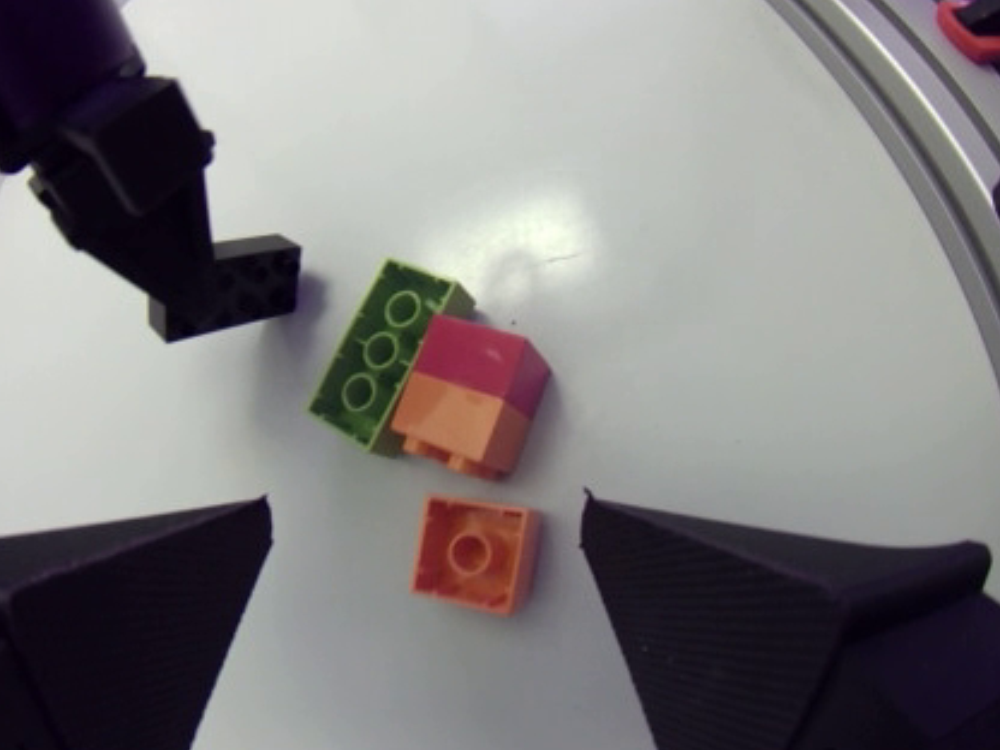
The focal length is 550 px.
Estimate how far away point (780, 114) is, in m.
0.162
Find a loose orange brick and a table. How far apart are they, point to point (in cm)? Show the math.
Loose orange brick: at (474, 556), depth ≈ 15.5 cm
Table: at (688, 171), depth ≈ 17.4 cm
Offset in the image plane ≈ 15.2 cm
Depth offset = 17.4 − 15.5 = 1.9 cm
Total distance = √(offset in the image plane² + depth offset²) = √(15.2² + 1.9²) = 15.3 cm
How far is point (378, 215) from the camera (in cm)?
23.0
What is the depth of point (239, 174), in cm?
28.8
